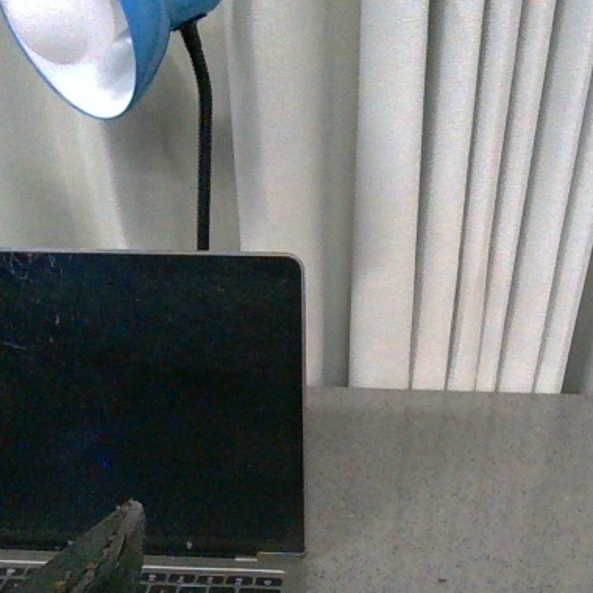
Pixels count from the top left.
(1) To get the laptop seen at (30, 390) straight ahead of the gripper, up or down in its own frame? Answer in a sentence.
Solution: In the gripper's own frame, pointing straight at the laptop seen at (30, 390) requires the gripper to move down.
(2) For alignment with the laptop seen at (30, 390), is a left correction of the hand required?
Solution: Yes
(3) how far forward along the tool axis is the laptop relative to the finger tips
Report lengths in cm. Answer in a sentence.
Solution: Along the gripper's pointing direction, the laptop lies ahead of the fingertips by 24.6 cm.
